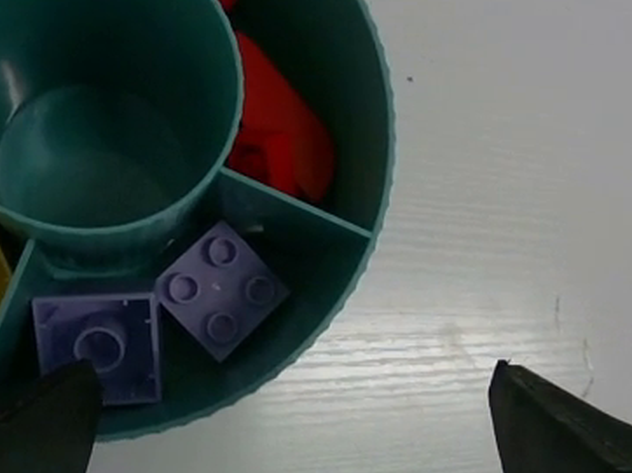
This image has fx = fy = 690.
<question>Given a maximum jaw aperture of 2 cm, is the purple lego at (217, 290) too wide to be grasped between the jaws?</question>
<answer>yes</answer>
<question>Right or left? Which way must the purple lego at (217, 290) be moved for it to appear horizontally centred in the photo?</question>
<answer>right</answer>
